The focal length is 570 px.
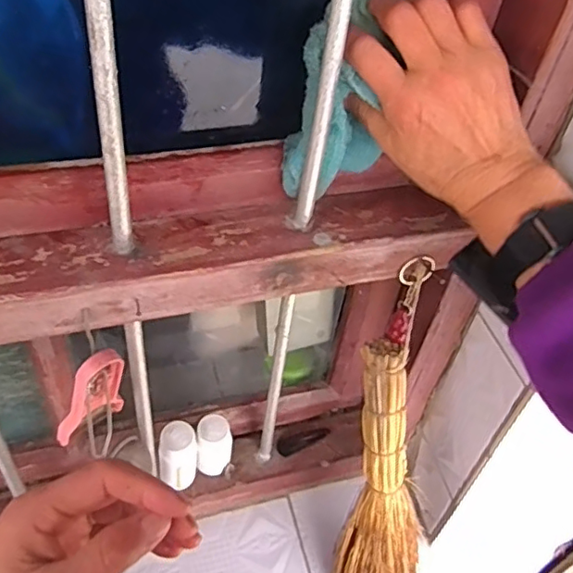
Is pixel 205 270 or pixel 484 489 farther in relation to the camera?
pixel 484 489

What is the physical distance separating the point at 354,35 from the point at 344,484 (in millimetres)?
524

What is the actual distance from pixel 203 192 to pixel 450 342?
28.9 centimetres

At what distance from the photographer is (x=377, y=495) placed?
1.829ft

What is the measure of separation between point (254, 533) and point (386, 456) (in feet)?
0.67

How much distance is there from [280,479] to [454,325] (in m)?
0.27

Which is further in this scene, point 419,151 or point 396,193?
point 396,193

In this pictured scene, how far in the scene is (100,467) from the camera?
0.960ft

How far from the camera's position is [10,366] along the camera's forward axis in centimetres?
51.4

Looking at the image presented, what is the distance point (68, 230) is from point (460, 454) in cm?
42.1

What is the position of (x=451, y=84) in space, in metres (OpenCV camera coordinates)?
(0.095, -0.117, 0.323)

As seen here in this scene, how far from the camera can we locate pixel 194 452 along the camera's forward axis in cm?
59.5

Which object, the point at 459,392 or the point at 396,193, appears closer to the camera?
the point at 396,193

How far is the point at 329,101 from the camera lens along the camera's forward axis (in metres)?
0.34

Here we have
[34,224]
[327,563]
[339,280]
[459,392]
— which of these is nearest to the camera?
[34,224]

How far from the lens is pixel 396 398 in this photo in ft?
1.69

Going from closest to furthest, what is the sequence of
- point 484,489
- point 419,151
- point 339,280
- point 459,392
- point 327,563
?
point 419,151, point 339,280, point 459,392, point 327,563, point 484,489

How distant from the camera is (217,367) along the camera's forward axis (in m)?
0.72

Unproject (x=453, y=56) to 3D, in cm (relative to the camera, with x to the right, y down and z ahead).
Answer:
(9.6, -13.4, 32.2)

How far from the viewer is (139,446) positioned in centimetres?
54.5

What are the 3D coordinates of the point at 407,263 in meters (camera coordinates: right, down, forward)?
(0.094, -0.019, 0.444)

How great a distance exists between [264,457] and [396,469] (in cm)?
16.8

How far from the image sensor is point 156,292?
380 mm
